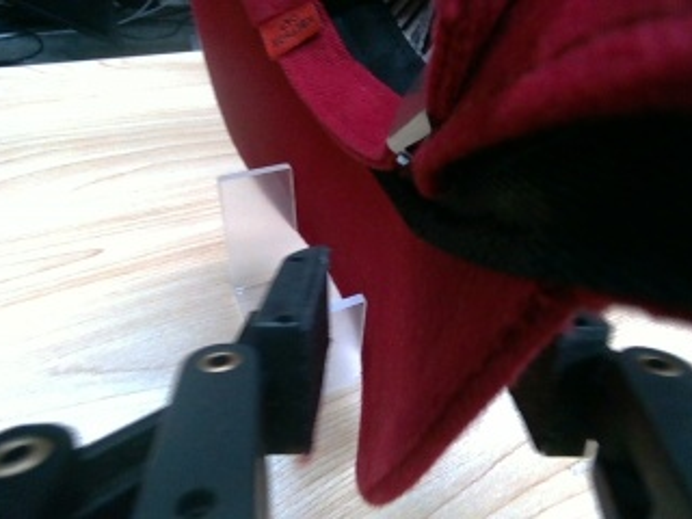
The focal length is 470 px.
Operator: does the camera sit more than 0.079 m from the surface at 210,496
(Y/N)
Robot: N.
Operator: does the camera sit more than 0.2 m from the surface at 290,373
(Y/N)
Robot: N.
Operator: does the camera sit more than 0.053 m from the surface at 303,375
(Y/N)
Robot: Y.
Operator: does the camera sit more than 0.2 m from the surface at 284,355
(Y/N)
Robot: N.
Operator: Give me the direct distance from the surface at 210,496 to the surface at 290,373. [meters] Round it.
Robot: About 0.03 m.
